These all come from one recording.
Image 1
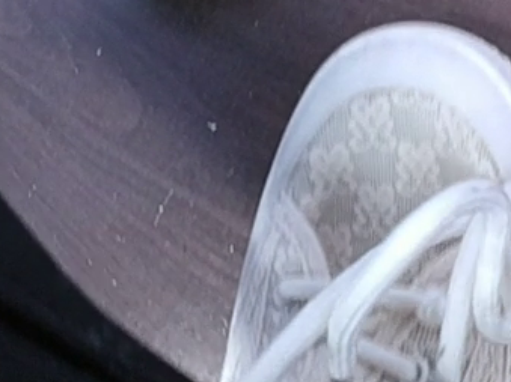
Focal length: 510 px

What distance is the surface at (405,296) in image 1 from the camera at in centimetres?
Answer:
13.5
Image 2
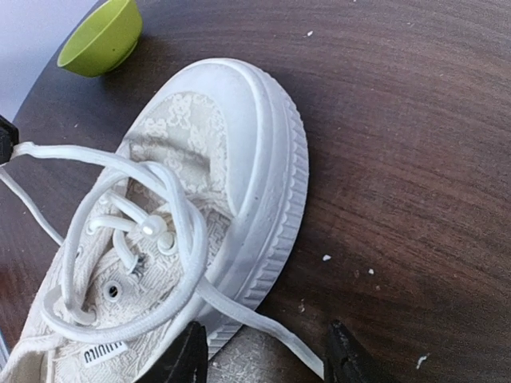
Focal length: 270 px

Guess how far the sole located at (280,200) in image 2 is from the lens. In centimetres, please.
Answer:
10.5
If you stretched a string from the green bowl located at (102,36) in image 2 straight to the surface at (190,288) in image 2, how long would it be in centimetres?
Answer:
24.7
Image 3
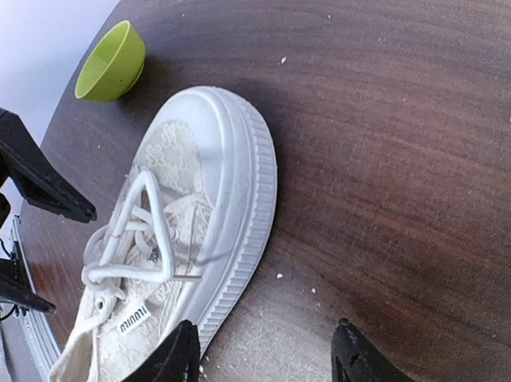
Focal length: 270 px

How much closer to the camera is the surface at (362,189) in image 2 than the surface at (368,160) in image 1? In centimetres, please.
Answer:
2.7
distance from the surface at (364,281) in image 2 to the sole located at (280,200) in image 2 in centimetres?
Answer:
5.3
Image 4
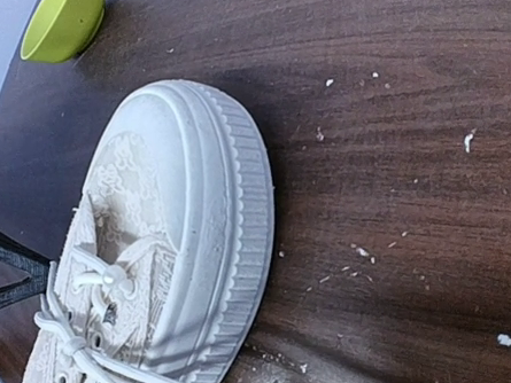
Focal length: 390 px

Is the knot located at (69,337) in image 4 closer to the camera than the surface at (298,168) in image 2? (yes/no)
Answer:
No
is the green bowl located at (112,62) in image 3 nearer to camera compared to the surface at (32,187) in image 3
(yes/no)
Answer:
No
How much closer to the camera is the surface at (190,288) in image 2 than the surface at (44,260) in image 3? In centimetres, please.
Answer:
25.7
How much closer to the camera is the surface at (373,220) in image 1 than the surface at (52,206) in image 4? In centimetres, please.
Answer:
15.9
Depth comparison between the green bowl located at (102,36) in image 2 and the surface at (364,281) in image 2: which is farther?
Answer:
green bowl located at (102,36) in image 2
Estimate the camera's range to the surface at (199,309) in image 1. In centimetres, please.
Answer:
21.0
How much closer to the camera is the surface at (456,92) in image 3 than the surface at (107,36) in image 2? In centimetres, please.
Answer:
8.0
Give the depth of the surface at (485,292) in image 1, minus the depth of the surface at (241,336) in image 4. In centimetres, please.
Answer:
-5.1
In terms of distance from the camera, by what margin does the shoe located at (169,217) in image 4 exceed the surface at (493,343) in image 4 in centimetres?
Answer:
3.6
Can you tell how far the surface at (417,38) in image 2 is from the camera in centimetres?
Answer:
13.9
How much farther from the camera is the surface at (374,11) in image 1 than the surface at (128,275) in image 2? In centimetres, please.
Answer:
11.0
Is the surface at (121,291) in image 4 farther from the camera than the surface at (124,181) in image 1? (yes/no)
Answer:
No
